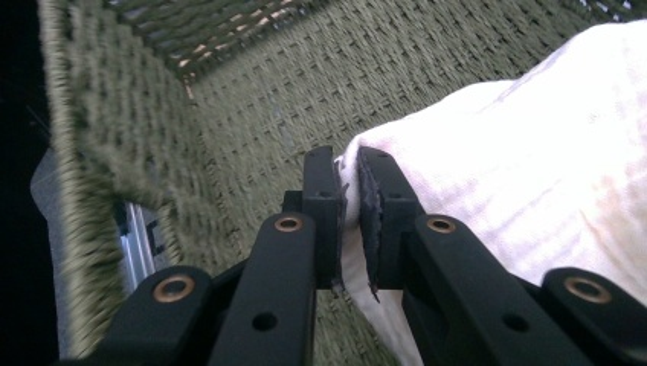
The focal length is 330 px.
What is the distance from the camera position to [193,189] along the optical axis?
0.192 m

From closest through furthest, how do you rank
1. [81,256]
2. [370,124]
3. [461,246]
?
[461,246], [81,256], [370,124]

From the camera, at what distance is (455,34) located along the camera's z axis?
0.212 meters

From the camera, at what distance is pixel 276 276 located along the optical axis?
6.0 cm

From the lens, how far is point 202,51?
0.255 m

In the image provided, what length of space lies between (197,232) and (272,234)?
0.379 ft

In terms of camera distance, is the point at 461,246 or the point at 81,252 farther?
the point at 81,252

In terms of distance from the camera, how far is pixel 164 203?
15.6cm

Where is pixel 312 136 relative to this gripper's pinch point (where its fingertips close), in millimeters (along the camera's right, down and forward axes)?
(-12, -26, 111)

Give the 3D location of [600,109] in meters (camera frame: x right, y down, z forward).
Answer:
(0.102, -0.027, 0.120)

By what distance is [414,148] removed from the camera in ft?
0.444

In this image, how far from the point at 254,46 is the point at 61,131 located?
0.551 ft

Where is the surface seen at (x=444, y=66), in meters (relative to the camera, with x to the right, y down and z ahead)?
(0.076, -0.074, 0.208)

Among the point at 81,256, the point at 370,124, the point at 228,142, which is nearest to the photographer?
the point at 81,256

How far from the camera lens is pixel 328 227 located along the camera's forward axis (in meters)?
0.084

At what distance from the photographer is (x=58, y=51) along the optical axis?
0.134m

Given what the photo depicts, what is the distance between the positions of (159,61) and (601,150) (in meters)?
0.255

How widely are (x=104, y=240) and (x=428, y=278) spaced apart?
10.4cm

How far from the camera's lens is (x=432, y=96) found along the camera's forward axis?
0.668 feet

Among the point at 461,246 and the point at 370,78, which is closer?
the point at 461,246

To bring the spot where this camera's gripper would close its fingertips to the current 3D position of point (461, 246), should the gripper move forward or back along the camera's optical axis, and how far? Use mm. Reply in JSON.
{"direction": "back", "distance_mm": 39}

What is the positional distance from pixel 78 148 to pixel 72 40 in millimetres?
63

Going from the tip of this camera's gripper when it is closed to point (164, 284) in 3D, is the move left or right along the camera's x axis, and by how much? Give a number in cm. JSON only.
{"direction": "left", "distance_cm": 3.4}

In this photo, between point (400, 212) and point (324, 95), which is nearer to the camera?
point (400, 212)

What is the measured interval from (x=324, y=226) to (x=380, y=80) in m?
0.159

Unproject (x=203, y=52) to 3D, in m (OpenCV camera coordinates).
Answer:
(-0.093, -0.102, 0.256)

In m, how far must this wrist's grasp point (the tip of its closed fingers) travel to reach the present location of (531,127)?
0.077
